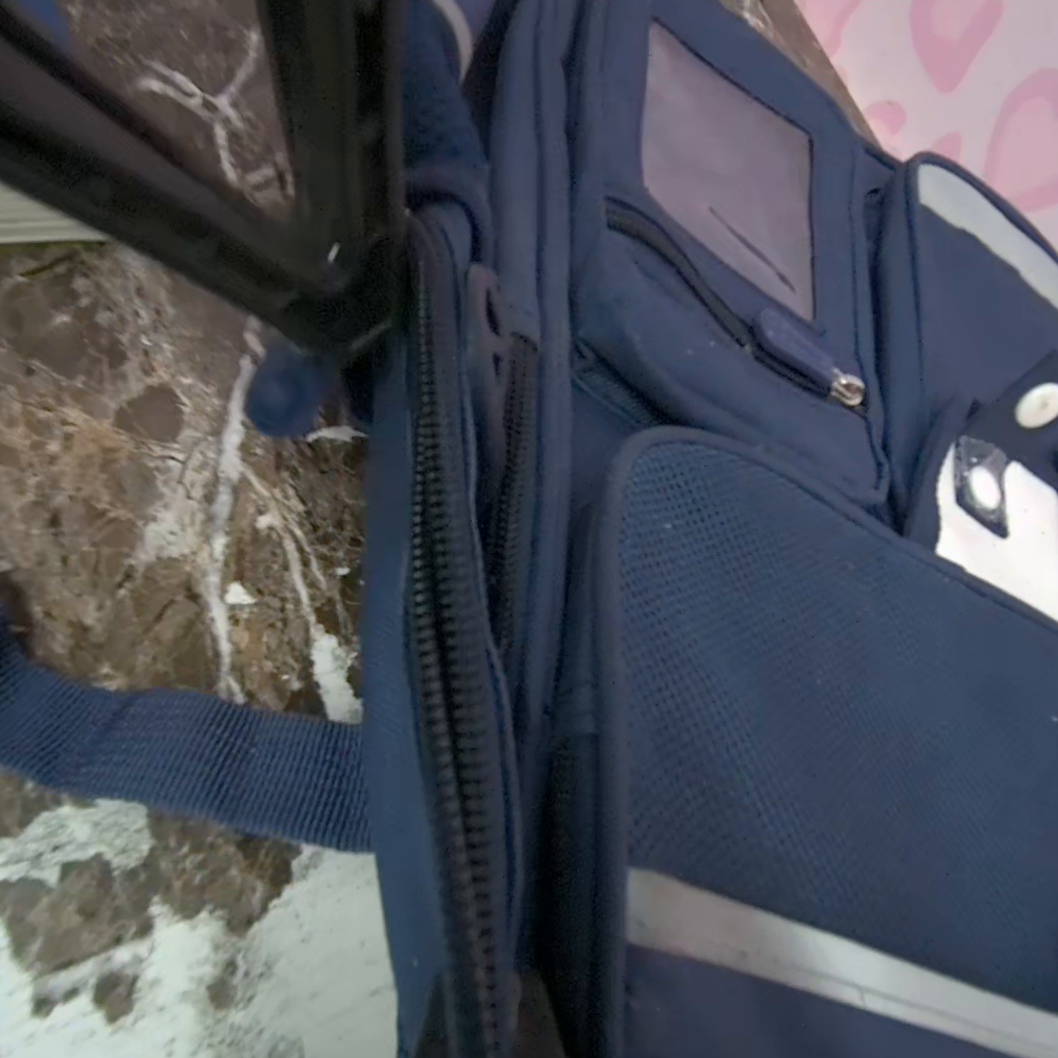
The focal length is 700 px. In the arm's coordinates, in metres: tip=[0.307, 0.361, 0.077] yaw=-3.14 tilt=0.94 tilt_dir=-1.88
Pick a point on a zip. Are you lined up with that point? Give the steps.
Zip: pixel (788, 349)
Where the gripper would land if lowered straight down: (343, 933)
Gap right in the picture: about 0.106 m
Gap up in the picture: about 0.142 m
Picture right, in the arm's axes = (cos(yaw), sin(yaw)) = (cos(-3.14), sin(-3.14)) = (-1.000, -0.002)
Picture up, in the arm's axes = (-sin(yaw), cos(yaw)) = (0.002, -1.000)
Move = gap right * picture right + gap up * picture up = 0.106 * (-1.000, -0.002) + 0.142 * (0.002, -1.000) = (-0.106, -0.142) m
Target = tip + move = (0.307, 0.361) + (-0.106, -0.142) = (0.201, 0.219) m
Distance to move = sqrt((-0.106)^2 + (-0.142)^2) = 0.177 m
Lined up (within 0.02 m)? 0.177 >= 0.02, so no
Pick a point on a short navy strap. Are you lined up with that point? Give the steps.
Short navy strap: pixel (196, 753)
Where the gripper would land if lowered straight down: (343, 933)
Gap right in the picture: about -0.036 m
Gap up in the picture: about 0.032 m
Picture right, in the arm's axes = (cos(yaw), sin(yaw)) = (cos(-3.14), sin(-3.14)) = (-1.000, -0.002)
Picture up, in the arm's axes = (-sin(yaw), cos(yaw)) = (0.002, -1.000)
Move = gap right * picture right + gap up * picture up = -0.036 * (-1.000, -0.002) + 0.032 * (0.002, -1.000) = (0.036, -0.032) m
Target = tip + move = (0.307, 0.361) + (0.036, -0.032) = (0.343, 0.329) m
Distance to move = sqrt(0.036^2 + (-0.032)^2) = 0.048 m
Lined up (within 0.02 m)? 0.048 >= 0.02, so no
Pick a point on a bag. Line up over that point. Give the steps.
Bag: pixel (815, 779)
Where the gripper would land if lowered straight down: (343, 933)
Gap right in the picture: about 0.075 m
Gap up in the picture: about 0.026 m
Picture right, in the arm's axes = (cos(yaw), sin(yaw)) = (cos(-3.14), sin(-3.14)) = (-1.000, -0.002)
Picture up, in the arm's axes = (-sin(yaw), cos(yaw)) = (0.002, -1.000)
Move = gap right * picture right + gap up * picture up = 0.075 * (-1.000, -0.002) + 0.026 * (0.002, -1.000) = (-0.075, -0.026) m
Target = tip + move = (0.307, 0.361) + (-0.075, -0.026) = (0.232, 0.335) m
Distance to move = sqrt((-0.075)^2 + (-0.026)^2) = 0.079 m
Already lined up (within 0.02 m)? 0.079 >= 0.02, so no
